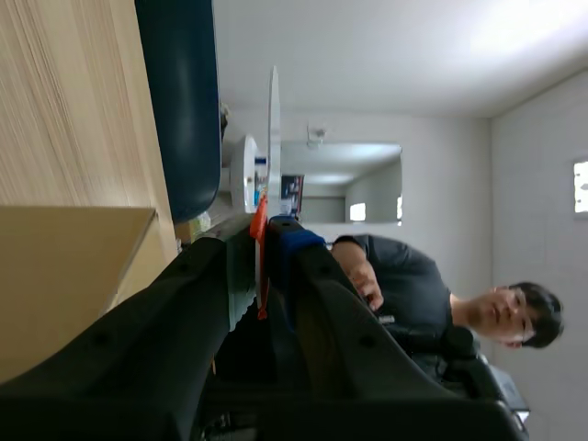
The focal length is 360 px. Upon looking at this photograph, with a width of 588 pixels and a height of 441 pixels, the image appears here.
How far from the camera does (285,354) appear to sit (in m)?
0.930

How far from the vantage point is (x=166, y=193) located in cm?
53.4

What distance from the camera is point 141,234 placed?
182 mm

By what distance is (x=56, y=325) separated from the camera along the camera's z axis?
13.4 cm

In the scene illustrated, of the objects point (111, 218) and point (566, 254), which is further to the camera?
point (566, 254)

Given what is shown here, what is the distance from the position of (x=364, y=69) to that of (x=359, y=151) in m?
0.723

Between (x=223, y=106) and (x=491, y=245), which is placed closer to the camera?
(x=223, y=106)

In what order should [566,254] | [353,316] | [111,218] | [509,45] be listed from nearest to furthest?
1. [353,316]
2. [111,218]
3. [509,45]
4. [566,254]

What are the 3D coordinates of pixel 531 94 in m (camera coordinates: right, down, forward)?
(1.390, -0.745, 2.129)

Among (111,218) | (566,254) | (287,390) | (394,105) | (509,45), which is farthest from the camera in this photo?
(394,105)

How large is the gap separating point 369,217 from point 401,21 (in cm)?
157.7

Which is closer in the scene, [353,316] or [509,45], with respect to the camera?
[353,316]

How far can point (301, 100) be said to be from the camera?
233.1 centimetres

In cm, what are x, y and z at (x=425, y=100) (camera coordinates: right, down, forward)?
(80.2, -74.9, 227.4)

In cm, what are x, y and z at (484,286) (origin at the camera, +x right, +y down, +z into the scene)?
(130.9, 48.0, 252.7)

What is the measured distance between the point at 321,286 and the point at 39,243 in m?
0.155

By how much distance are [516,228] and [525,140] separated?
0.558 m

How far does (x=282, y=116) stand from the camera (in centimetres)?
249.5

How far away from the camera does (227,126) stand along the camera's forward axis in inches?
96.92

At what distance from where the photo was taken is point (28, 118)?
0.771 feet

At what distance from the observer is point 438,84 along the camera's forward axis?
2050 mm

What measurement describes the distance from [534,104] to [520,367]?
1651 millimetres

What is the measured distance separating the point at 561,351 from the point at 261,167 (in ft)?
6.820
